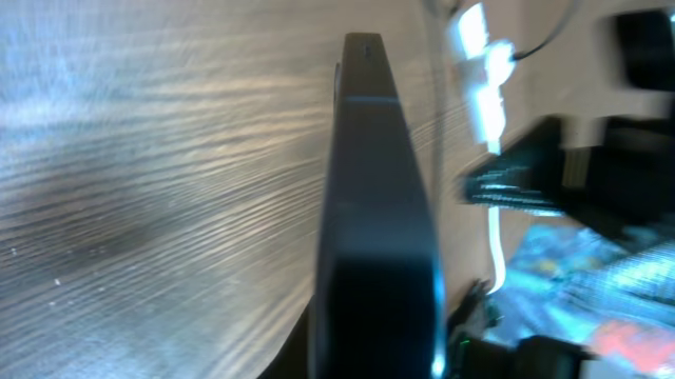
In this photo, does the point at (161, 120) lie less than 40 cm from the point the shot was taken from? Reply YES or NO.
YES
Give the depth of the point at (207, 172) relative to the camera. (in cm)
It's about 21.8 cm away.
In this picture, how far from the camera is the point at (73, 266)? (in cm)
It's 16.8 cm away.
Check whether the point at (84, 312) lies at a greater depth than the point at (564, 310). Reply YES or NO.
NO
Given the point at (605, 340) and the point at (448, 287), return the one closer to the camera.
The nearer one is the point at (448, 287).
